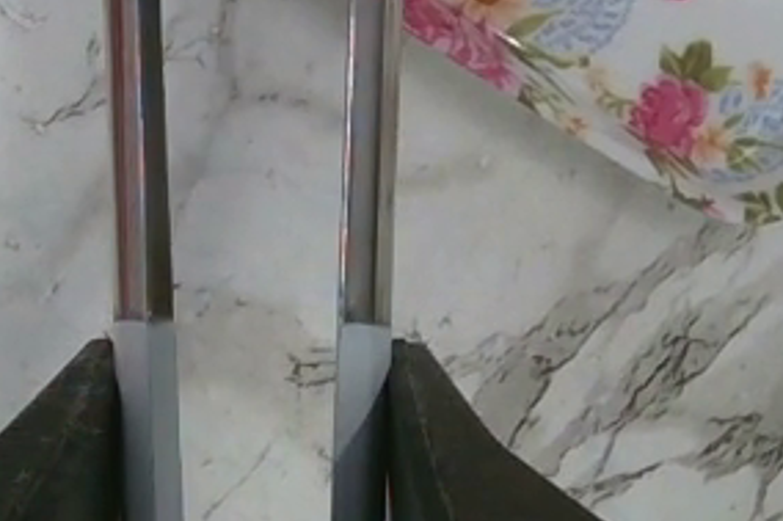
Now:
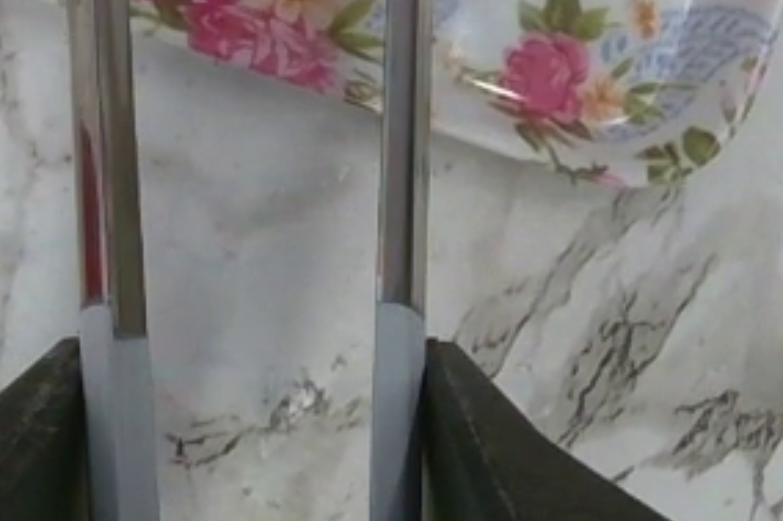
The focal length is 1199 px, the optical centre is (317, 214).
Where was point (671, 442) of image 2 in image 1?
[699, 447]
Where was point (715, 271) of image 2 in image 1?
[767, 309]
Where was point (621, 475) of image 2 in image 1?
[652, 466]
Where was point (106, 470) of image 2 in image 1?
on the gripper
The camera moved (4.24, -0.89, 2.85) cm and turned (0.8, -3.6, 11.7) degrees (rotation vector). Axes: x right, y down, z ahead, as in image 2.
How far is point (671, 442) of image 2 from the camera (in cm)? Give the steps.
In image 1: (699, 447)
Lens distortion: small
Without the rotation = (699, 447) rotated by (-0.8, 3.6, -11.7) degrees = (827, 378)
Parallax in x = 827 - 671 = 156 px
Pixels from centre = 827 - 317 = 510 px
Depth = (focal length · move right - pixels from centre · move ahead) / parallax = (1199 · 4.24 - 510 · 2.85) / 156 = (5083.76 - 1453.5) / 156 = 3630.26 / 156 = 23.3 cm
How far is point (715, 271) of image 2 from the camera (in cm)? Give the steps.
In image 1: (767, 309)
Lens distortion: small
Without the rotation = (767, 309) rotated by (-0.8, 3.6, -11.7) degrees = (867, 225)
Parallax in x = 867 - 715 = 152 px
Pixels from centre = 867 - 317 = 550 px
Depth = (focal length · move right - pixels from centre · move ahead) / parallax = (1199 · 4.24 - 550 · 2.85) / 152 = (5083.76 - 1567.5) / 152 = 3516.26 / 152 = 23.1 cm
